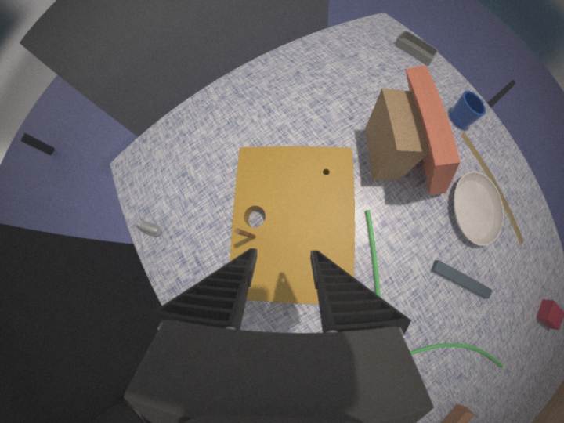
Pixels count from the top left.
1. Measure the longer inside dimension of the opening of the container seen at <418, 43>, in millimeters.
77
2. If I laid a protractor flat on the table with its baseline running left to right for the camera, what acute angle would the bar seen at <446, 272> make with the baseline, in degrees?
27
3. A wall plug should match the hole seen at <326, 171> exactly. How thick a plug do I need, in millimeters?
9
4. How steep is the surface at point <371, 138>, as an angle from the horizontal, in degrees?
90
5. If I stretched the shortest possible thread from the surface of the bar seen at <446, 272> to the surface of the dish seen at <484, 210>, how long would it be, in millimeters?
45
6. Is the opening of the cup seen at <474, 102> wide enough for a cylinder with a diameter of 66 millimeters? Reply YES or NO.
NO
